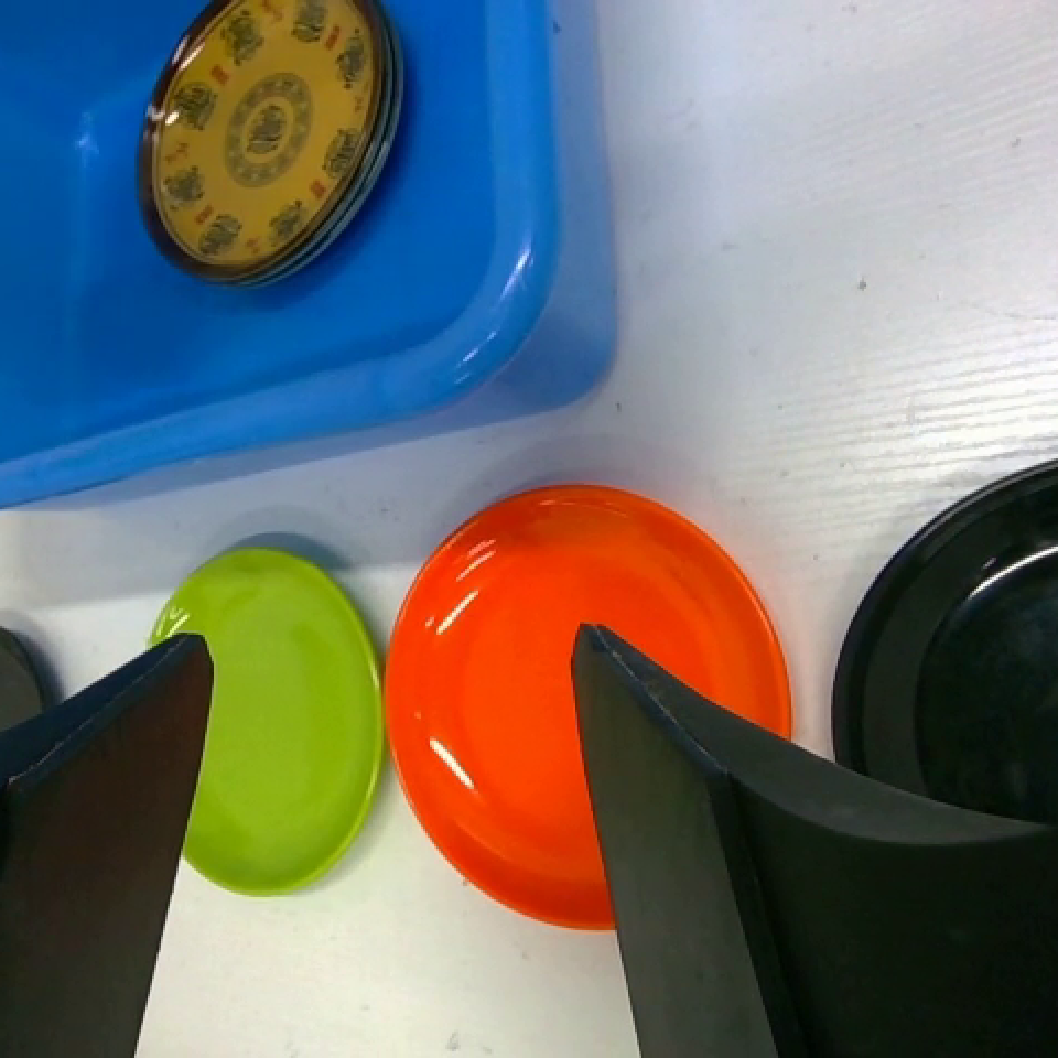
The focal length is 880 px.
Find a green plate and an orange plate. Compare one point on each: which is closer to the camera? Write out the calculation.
Green plate: at (292, 765), depth: about 38.1 cm
Orange plate: at (556, 560), depth: about 31.4 cm
Depths: 31.4 < 38.1
Closer: orange plate
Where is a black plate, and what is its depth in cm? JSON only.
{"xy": [977, 695], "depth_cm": 23.9}
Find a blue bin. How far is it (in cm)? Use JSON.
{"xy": [16, 353], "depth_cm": 48.2}
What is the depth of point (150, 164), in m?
0.434
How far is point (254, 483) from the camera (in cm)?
41.8
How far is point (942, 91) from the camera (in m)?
0.268
